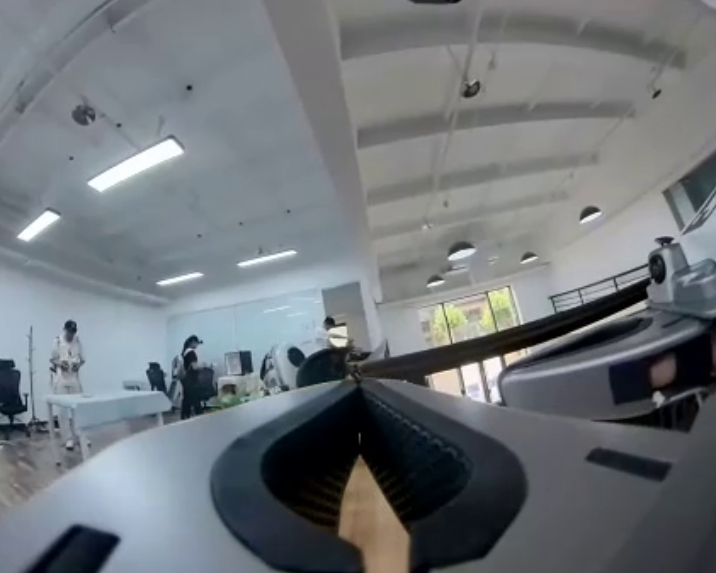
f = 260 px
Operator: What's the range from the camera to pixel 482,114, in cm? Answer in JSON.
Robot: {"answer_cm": 313.3}
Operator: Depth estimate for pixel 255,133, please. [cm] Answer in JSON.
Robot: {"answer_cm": 277.4}
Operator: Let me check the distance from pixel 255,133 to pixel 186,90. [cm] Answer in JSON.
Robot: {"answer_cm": 99.4}
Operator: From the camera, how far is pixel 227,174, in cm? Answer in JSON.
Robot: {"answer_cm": 336.6}
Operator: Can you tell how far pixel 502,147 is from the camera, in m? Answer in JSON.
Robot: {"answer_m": 3.891}
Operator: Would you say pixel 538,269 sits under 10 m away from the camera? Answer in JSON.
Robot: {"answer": true}
